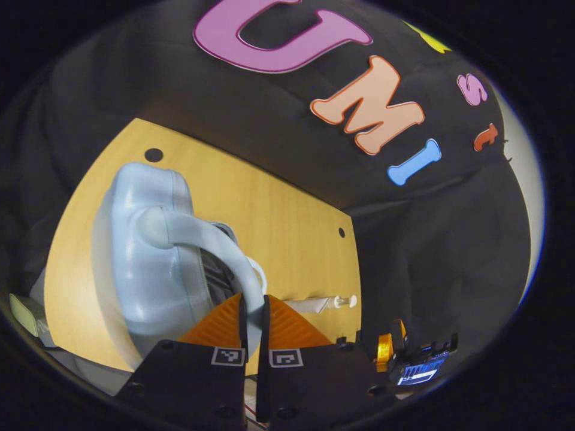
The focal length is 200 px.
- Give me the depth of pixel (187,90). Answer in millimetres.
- Around 332 mm
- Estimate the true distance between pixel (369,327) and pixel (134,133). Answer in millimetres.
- Around 1370 mm
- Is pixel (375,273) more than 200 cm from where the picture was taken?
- No
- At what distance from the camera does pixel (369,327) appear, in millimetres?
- Around 790 mm
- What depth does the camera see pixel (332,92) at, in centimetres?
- Around 37.5 cm
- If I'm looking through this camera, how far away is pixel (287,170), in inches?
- Around 26.5 in
